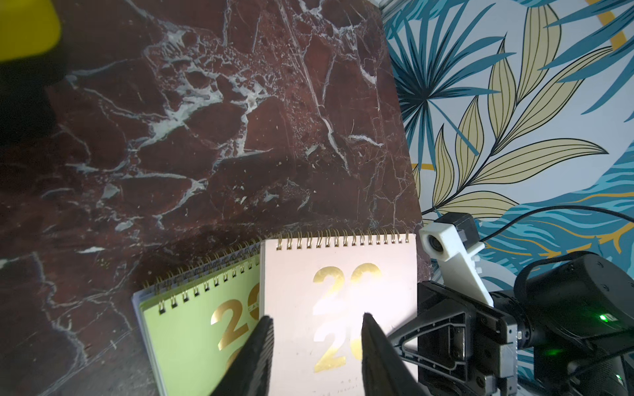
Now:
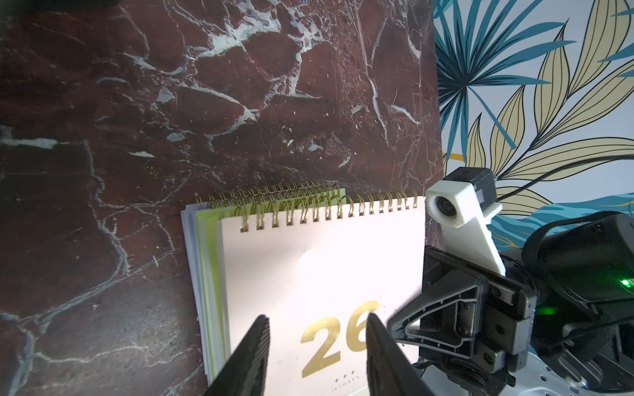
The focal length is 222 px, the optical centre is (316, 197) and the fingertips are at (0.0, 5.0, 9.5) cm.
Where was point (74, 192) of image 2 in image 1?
[27, 301]
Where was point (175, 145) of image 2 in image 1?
[124, 233]
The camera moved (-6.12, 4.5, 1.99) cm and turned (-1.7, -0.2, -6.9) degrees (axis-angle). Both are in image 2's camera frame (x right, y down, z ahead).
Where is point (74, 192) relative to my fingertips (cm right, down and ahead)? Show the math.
Match in image 1: (27, 301)
Lens distortion: small, but non-square pixels can throw off triangulation
Depth ≈ 14.9 cm
Right of the camera = (x − centre x) × depth / focal length = (74 − 316) × 14.9 / 222 = -16.2 cm
Down from the camera = (y − centre y) × depth / focal length = (192 − 197) × 14.9 / 222 = -0.3 cm
From the fingertips = (right, down, depth) − fingertips = (-16.2, -0.3, 14.9) − (0.0, 5.0, 9.5) = (-16.2, -5.3, 5.4) cm
Would closing now pinch that exact spot? no
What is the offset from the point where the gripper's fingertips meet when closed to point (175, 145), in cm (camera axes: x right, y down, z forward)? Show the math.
Match in image 1: (124, 233)
Lens distortion: small, but non-square pixels can throw off triangulation
Depth ≈ 18.8 cm
Right of the camera ≈ -11.9 cm
Down from the camera ≈ -4.1 cm
From the fingertips = (right, down, depth) − fingertips = (-11.9, -4.1, 18.8) − (0.0, 5.0, 9.5) = (-11.9, -9.1, 9.3) cm
Would closing now pinch that exact spot? no
